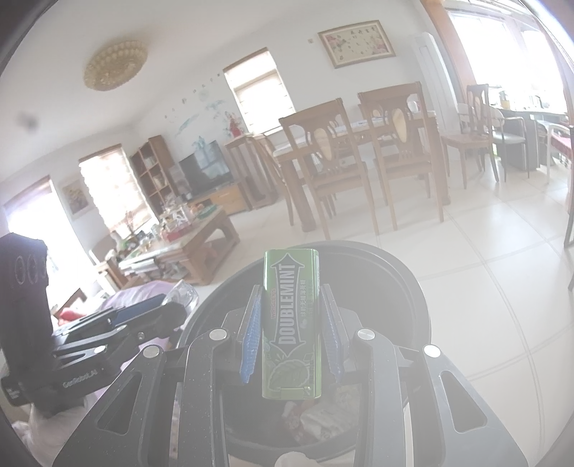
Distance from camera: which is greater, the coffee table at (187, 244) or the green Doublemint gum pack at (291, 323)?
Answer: the coffee table
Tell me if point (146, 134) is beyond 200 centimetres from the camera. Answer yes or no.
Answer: yes
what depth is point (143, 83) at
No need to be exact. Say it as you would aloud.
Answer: two hundred thirty-one centimetres
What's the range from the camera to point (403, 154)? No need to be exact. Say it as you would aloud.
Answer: one hundred twenty-seven centimetres
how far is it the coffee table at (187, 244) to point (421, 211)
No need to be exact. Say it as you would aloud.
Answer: one hundred ninety-four centimetres
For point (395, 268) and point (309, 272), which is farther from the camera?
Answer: point (395, 268)
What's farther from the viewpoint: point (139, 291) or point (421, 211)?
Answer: point (421, 211)
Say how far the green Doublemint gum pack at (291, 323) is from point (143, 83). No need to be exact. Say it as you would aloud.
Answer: four hundred seven centimetres
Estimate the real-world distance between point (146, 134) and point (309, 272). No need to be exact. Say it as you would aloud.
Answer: four hundred ninety-six centimetres
